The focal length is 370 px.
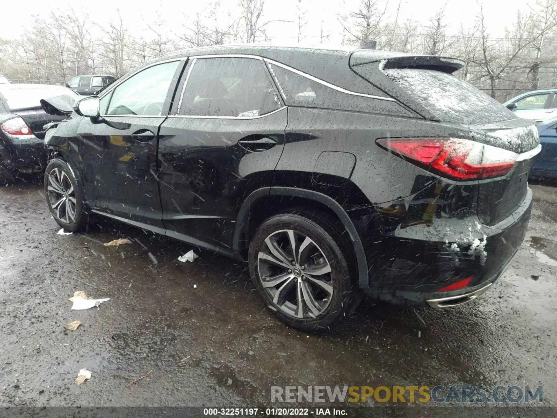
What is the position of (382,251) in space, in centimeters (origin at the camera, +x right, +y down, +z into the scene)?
(57, 23, 202)

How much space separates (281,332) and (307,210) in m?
0.87

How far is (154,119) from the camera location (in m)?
3.05

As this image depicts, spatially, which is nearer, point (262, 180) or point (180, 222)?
point (262, 180)

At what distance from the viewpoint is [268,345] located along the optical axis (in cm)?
238

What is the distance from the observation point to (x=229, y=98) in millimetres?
2662

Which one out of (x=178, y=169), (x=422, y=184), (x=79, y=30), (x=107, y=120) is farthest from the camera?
(x=79, y=30)

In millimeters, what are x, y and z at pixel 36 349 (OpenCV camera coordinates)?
(-1523, 883, 2322)

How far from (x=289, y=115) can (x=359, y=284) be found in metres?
1.11

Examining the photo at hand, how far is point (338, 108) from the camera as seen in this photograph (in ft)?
7.10

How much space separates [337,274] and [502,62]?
2464 centimetres

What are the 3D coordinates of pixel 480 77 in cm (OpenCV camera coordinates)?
(1122, -731, 2055)

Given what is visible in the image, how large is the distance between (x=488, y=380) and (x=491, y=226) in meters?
0.91

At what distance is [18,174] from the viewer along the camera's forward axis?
264 inches

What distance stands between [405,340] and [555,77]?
2605 centimetres

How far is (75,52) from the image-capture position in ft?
99.2

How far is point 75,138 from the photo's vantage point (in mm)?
3754

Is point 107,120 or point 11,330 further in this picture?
point 107,120

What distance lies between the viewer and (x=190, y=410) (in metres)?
1.92

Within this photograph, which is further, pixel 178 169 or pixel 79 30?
pixel 79 30

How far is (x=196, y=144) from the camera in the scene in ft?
8.79

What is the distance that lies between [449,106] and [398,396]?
1.61 metres

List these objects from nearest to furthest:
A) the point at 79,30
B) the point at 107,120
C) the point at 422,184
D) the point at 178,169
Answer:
the point at 422,184 < the point at 178,169 < the point at 107,120 < the point at 79,30
